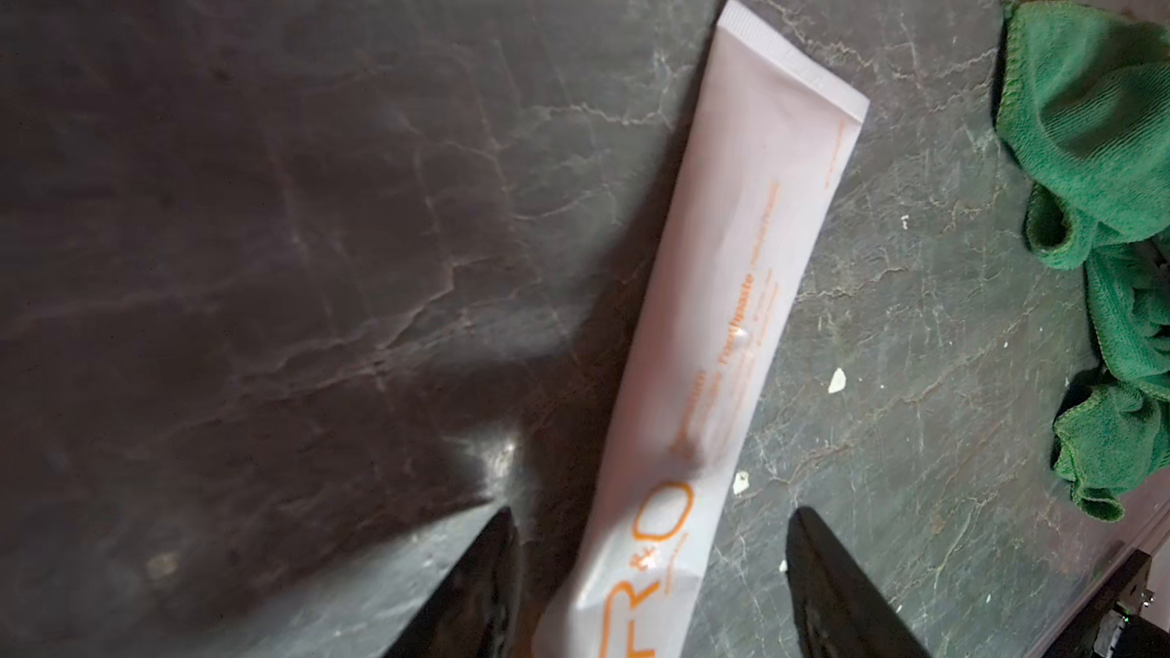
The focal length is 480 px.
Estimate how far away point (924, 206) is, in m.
0.18
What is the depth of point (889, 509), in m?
0.20
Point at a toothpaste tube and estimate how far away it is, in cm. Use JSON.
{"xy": [744, 252], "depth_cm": 11.7}
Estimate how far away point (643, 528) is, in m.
0.11
